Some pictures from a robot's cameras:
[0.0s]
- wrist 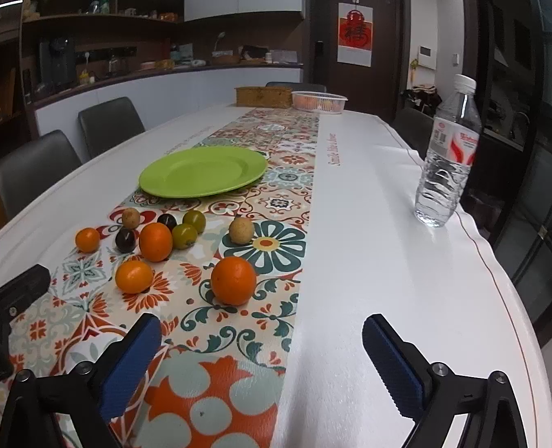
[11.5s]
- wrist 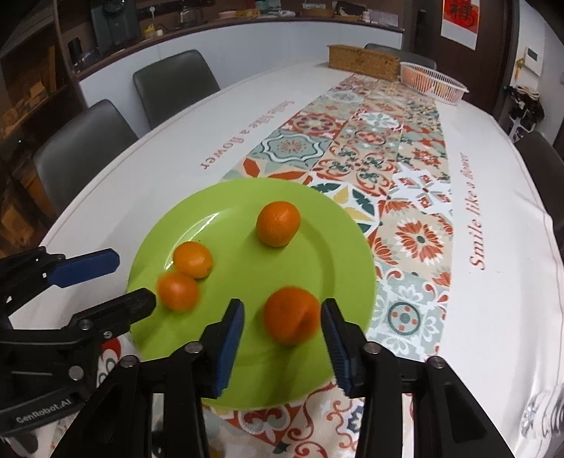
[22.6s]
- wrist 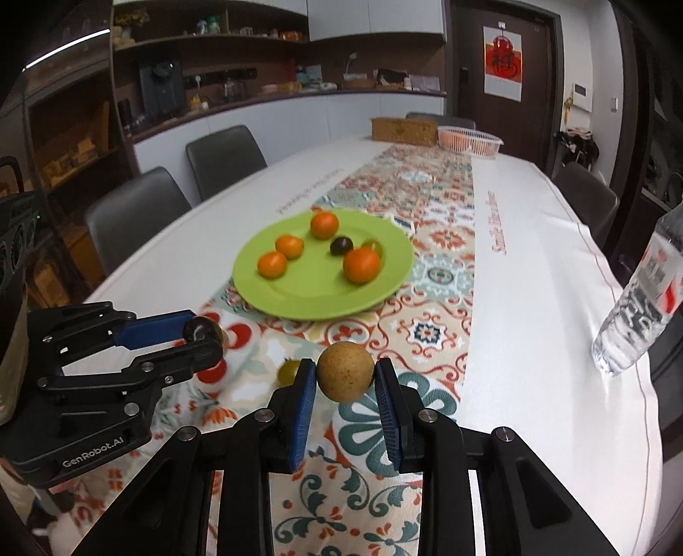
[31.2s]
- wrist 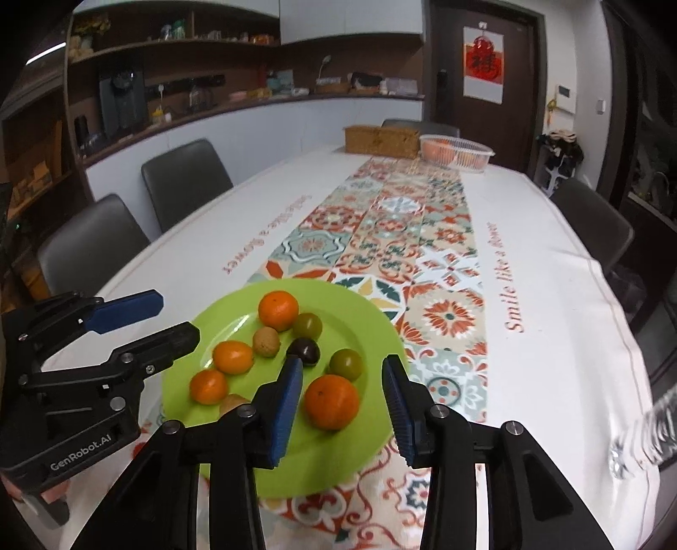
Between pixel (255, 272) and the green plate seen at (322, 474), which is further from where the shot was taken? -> Pixel (255, 272) is more distant.
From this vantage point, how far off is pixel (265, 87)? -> It's roughly 1634 millimeters from the lens.
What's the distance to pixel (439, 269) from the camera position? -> It's 327 millimeters away.
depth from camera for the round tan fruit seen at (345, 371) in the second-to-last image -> The camera is 108 millimeters from the round tan fruit seen at (345, 371) in the second-to-last image.
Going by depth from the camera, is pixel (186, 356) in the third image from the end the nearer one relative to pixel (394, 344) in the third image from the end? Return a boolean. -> true
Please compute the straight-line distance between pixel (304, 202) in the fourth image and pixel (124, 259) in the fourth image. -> It comes to 609 millimeters.
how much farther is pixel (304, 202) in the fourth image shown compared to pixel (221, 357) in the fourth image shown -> 307 millimeters behind.
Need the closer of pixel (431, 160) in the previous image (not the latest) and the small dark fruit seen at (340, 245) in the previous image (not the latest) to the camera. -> That's the small dark fruit seen at (340, 245) in the previous image (not the latest).
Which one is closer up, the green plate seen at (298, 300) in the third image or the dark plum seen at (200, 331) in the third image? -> The dark plum, I think.
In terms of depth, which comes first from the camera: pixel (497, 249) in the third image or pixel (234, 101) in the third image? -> That's pixel (497, 249) in the third image.
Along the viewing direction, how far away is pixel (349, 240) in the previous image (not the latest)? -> Roughly 319 millimeters from the viewpoint.
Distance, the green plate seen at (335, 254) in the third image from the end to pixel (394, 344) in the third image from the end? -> That's roughly 93 millimeters.
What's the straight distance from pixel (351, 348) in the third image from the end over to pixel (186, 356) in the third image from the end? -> Straight line: 60 millimeters.
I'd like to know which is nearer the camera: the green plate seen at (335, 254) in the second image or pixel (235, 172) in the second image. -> The green plate seen at (335, 254) in the second image is closest.
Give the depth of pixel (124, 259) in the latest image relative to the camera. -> Somewhere near 595 millimeters.
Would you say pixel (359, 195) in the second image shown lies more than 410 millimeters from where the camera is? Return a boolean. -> false
